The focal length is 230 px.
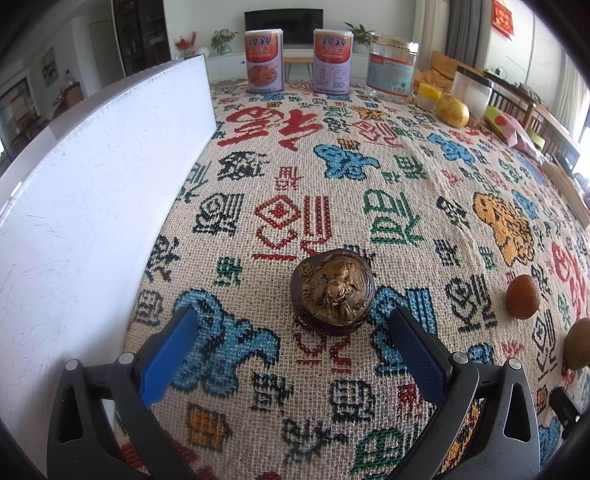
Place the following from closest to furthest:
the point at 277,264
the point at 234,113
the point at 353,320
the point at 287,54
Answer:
the point at 353,320 < the point at 277,264 < the point at 234,113 < the point at 287,54

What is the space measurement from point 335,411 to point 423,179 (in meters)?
0.196

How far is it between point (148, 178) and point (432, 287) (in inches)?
7.67

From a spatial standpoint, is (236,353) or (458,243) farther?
(458,243)

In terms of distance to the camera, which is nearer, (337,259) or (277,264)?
(337,259)

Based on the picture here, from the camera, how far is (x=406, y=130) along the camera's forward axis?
245 millimetres

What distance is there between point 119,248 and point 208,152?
0.475 ft

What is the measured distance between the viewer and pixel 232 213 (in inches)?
6.14

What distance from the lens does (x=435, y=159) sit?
8.10 inches

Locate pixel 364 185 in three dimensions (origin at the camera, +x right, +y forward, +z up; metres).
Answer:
(0.058, 0.173, 0.047)

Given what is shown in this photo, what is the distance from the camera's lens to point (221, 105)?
0.982 feet

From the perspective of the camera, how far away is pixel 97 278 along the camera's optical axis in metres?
0.083

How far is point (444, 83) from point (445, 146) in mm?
1922

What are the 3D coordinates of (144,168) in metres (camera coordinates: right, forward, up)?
(-0.096, 0.119, 0.049)

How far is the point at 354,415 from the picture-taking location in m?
0.081

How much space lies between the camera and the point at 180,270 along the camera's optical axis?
0.129 m

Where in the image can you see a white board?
[92,185]

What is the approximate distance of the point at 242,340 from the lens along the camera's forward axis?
4.12 inches
